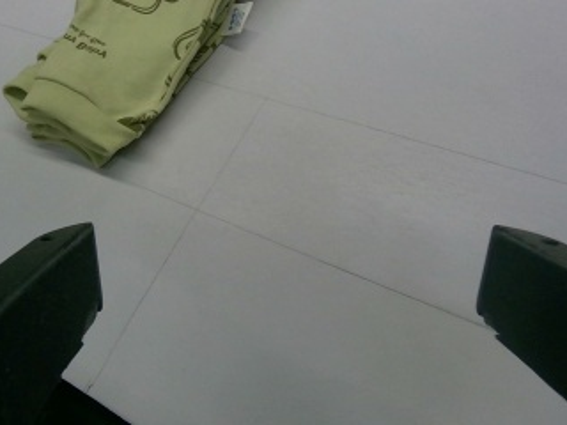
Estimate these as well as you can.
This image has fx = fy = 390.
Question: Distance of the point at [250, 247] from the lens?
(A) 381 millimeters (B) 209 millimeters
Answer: (B)

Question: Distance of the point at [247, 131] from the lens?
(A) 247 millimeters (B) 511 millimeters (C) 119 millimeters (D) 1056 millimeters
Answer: (A)

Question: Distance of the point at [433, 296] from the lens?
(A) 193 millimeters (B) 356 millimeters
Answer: (A)

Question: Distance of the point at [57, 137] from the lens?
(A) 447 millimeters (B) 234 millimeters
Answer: (B)

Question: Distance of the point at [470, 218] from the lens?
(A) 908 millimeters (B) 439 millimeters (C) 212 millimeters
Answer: (C)

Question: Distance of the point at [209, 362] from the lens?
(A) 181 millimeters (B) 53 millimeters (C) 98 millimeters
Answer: (A)

